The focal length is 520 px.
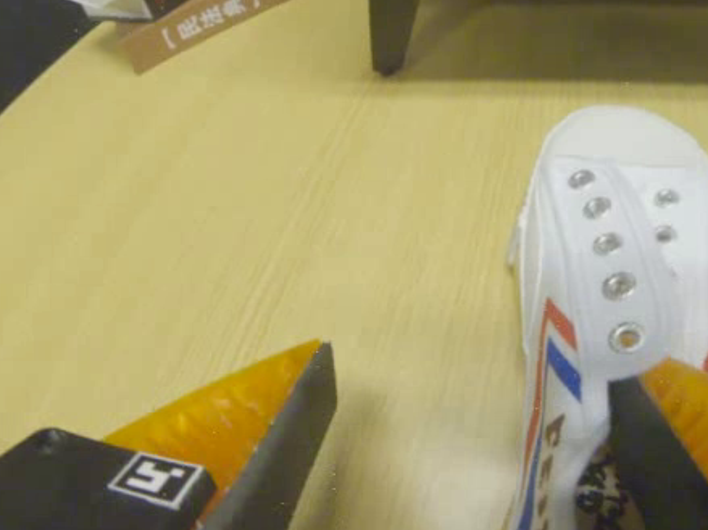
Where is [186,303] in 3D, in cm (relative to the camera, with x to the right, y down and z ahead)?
(-7.8, 2.4, 23.4)

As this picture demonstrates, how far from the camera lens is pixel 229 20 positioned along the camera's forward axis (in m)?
0.395

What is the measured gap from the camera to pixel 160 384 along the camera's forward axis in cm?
21.1

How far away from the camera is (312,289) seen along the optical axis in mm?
220

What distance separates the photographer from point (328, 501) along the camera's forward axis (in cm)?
16.6

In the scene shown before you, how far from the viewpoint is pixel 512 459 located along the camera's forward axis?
157 mm

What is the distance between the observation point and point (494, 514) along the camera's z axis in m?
0.148

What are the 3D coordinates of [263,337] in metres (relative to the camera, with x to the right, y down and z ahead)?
(-0.038, 0.035, 0.212)

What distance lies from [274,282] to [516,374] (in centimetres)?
11.0

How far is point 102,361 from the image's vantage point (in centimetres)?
22.6

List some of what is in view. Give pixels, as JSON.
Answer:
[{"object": "white canvas shoe", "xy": [628, 255]}]

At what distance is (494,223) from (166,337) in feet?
0.516

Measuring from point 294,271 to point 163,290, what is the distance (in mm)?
69

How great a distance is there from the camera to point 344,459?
17.4 cm
